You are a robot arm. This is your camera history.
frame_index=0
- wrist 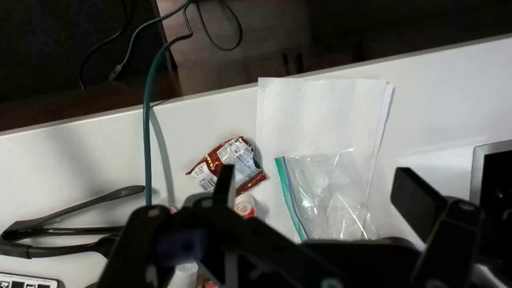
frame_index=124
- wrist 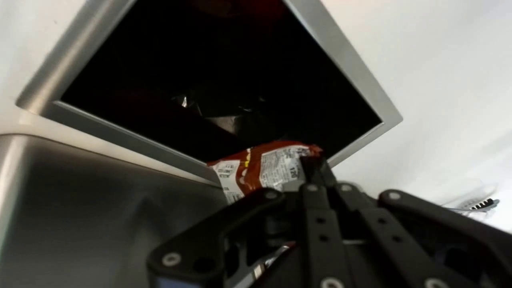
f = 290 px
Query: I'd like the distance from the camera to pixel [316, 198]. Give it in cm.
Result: 11.8
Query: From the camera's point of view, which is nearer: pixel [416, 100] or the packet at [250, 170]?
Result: packet at [250, 170]
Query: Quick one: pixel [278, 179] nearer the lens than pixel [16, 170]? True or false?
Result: True
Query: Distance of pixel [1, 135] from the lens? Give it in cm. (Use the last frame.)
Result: 20.9
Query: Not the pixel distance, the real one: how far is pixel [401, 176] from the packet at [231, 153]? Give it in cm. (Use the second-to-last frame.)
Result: 28.8
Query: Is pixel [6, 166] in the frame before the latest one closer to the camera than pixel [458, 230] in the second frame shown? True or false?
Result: False
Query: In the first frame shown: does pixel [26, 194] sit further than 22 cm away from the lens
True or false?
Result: True
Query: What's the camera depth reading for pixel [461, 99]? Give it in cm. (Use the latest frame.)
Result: 32.3
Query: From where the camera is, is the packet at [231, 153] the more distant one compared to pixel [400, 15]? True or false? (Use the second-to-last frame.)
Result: False
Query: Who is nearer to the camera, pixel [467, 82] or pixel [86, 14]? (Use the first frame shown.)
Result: pixel [467, 82]
